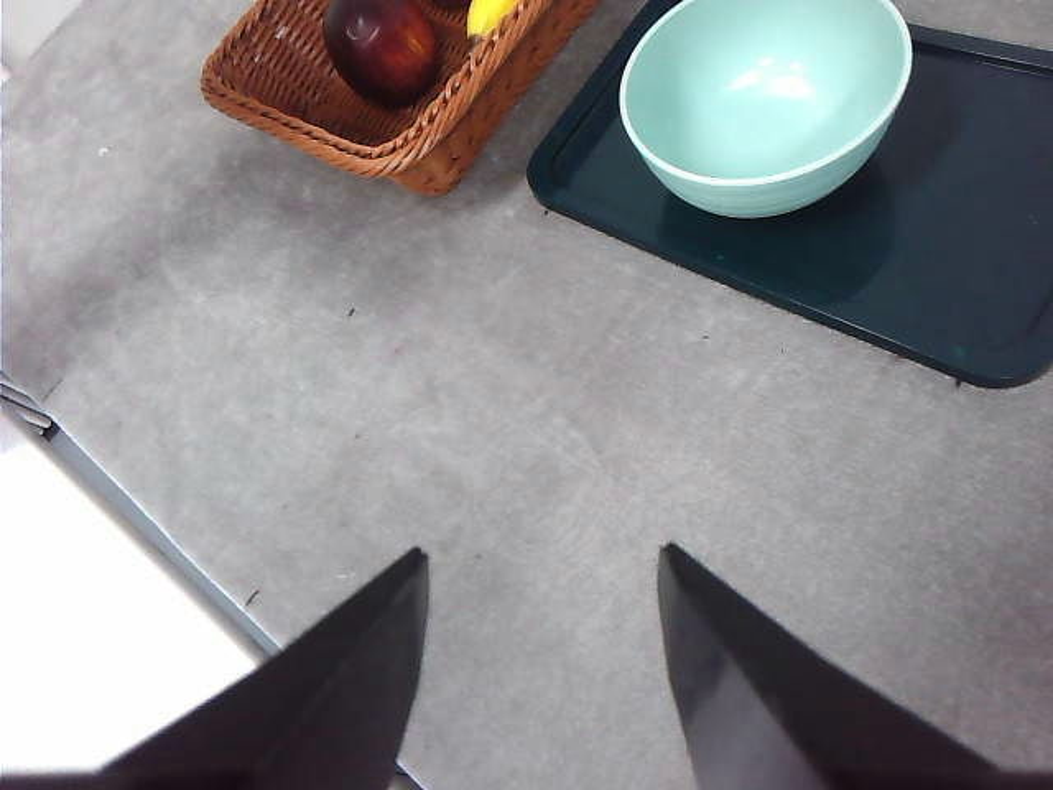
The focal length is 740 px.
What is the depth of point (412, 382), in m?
0.383
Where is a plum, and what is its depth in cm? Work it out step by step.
Position in the image: (382, 46)
Edges: (329, 55), (440, 55)
Size in the image = 440 - 329 = 111 px
Real size ≈ 6.4 cm
Depth = focal length × real size / size in the image = 740 × 6.4 / 111 = 42.7 cm
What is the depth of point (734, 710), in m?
0.086
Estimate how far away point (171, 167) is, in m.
0.526
